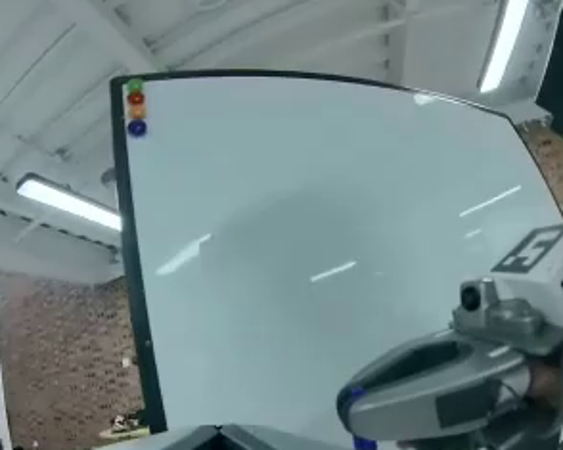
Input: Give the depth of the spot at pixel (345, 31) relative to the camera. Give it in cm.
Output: The spot at pixel (345, 31) sits about 177.2 centimetres away.
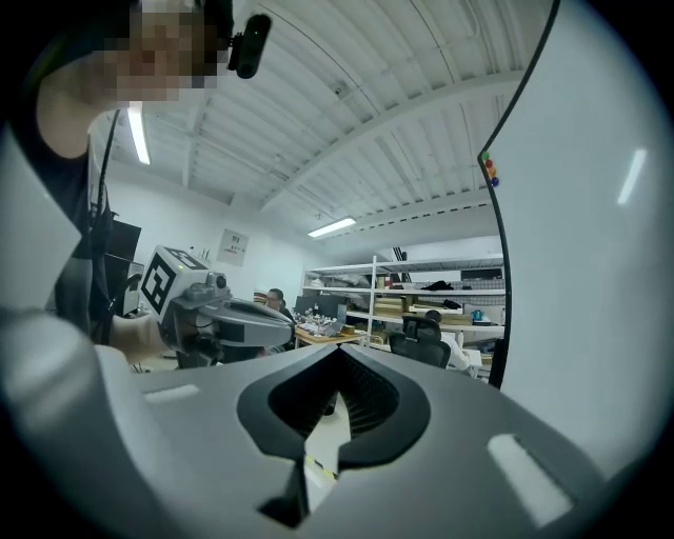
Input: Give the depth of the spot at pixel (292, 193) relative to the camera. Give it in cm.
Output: The spot at pixel (292, 193) sits about 228.5 centimetres away.
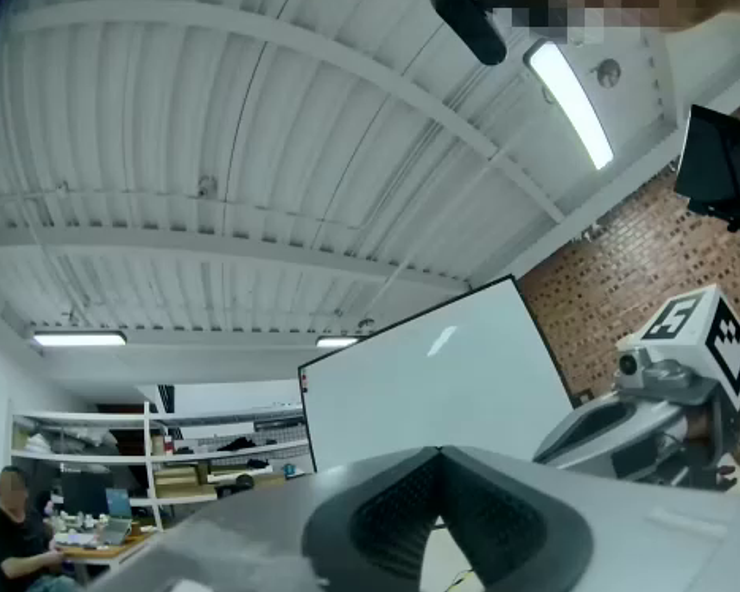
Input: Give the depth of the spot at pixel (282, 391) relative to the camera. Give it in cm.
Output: The spot at pixel (282, 391) sits about 493.0 centimetres away.
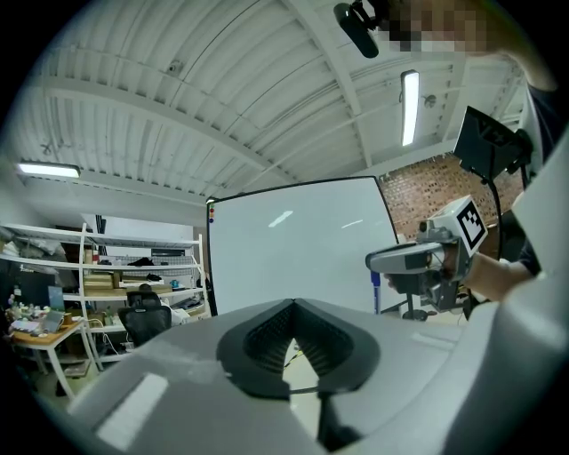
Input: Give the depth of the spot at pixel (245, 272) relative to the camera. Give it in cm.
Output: The spot at pixel (245, 272) sits about 70.5 centimetres away.
